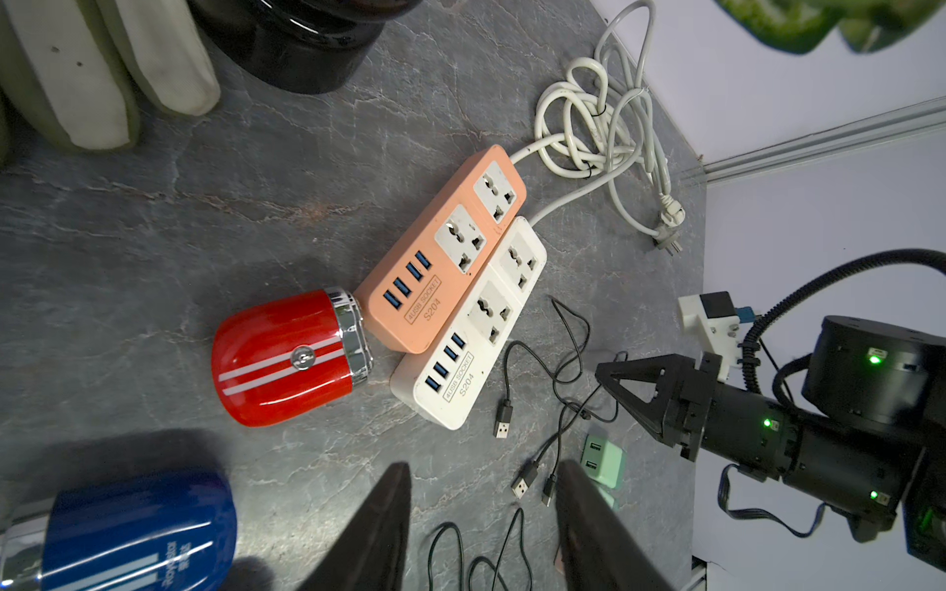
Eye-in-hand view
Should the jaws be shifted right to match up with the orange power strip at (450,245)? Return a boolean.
false
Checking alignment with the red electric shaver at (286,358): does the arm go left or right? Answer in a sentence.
To center on the red electric shaver at (286,358), the arm must translate left.
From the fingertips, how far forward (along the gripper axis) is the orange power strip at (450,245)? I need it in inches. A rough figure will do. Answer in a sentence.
Ignoring sideways offset, the orange power strip at (450,245) is ahead of the fingertips along the tool axis by 6 inches.
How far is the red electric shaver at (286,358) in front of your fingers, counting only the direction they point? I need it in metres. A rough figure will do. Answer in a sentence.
Depth-wise, along the approach, the red electric shaver at (286,358) lies in front of the fingers by 0.06 metres.
